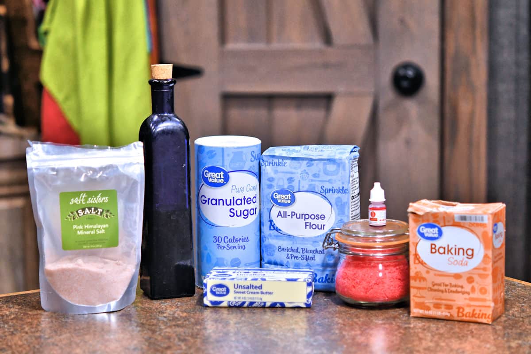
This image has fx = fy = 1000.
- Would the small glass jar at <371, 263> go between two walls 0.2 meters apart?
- yes
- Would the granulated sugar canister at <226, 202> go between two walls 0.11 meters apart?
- yes
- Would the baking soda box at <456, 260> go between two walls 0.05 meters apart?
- no
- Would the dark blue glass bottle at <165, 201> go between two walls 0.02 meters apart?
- no
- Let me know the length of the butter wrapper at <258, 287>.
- ~0.120 meters
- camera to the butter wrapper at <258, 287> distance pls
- ~1.094 meters
